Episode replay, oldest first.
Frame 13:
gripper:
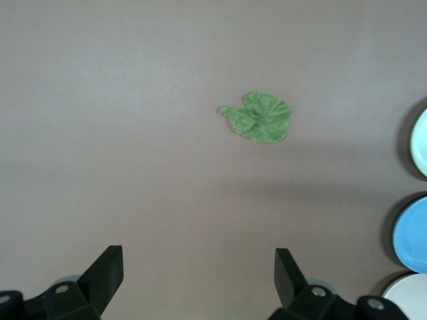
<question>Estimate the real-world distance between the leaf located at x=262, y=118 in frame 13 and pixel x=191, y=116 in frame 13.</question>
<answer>150 millimetres</answer>
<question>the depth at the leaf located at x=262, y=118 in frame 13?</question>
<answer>552 millimetres</answer>
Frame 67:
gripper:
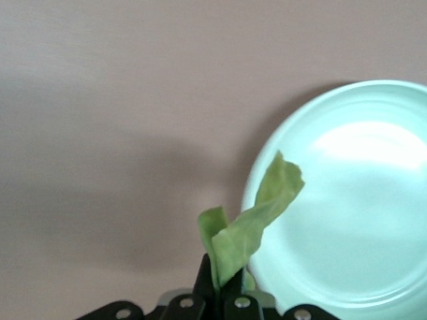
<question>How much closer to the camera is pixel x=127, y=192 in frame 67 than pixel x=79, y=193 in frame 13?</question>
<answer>318 millimetres</answer>
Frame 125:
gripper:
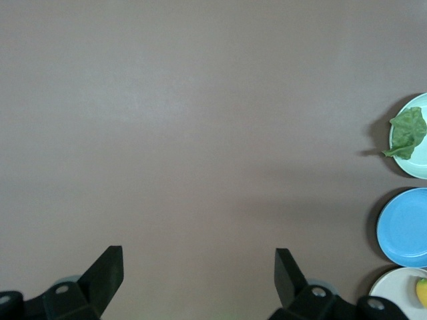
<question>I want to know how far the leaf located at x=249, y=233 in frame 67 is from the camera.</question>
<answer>142 millimetres</answer>
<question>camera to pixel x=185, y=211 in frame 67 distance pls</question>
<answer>275 millimetres</answer>
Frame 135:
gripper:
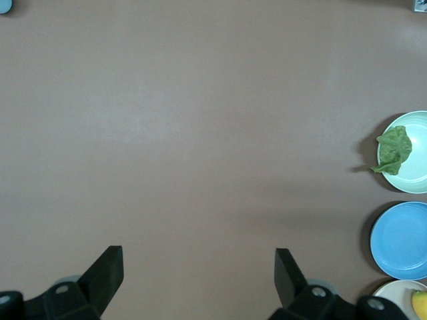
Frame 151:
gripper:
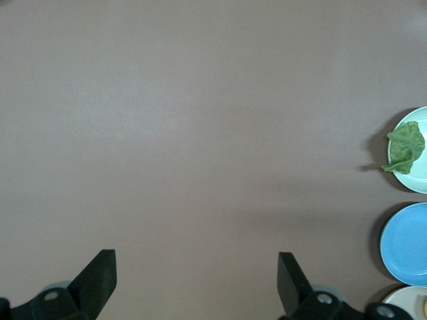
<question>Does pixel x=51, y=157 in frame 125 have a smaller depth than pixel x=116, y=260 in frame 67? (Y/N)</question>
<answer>N</answer>
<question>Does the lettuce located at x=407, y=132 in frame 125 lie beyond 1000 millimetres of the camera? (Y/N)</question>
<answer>N</answer>
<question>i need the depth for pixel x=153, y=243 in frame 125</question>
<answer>635 millimetres</answer>
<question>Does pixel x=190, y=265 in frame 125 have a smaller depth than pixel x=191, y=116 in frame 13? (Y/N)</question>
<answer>N</answer>
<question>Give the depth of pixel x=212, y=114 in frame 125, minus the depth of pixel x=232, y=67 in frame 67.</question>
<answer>331 millimetres</answer>
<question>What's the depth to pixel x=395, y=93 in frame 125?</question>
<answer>582 millimetres</answer>
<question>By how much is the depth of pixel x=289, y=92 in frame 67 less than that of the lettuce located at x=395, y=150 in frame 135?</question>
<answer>343 millimetres</answer>
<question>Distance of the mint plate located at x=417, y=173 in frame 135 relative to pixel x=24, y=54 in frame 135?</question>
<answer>997 millimetres</answer>
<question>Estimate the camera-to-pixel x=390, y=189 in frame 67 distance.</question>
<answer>267 millimetres</answer>
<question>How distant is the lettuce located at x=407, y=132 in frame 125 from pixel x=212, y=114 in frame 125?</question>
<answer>434 millimetres</answer>
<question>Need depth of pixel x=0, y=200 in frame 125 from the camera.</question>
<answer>622 millimetres</answer>
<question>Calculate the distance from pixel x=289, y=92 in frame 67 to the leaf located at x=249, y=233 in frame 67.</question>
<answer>149 millimetres</answer>
